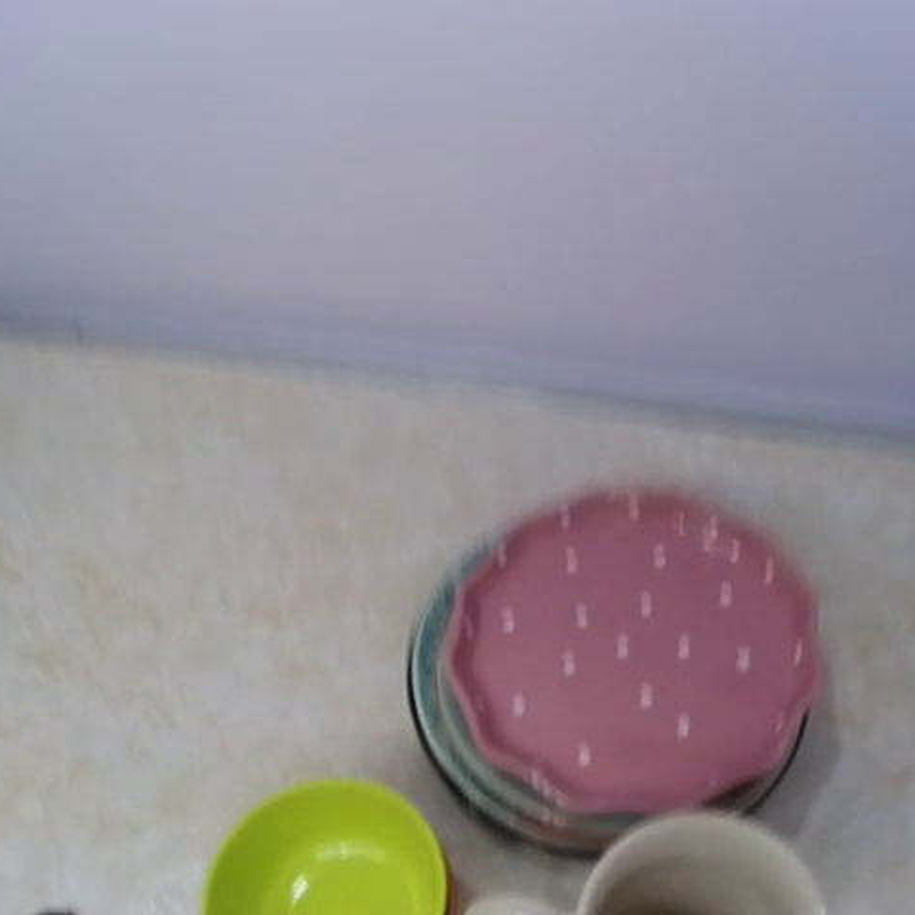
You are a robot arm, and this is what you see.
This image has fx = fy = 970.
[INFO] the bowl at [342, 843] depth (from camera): 452 millimeters
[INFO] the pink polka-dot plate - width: 192 millimeters
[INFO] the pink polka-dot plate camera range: 501 millimeters
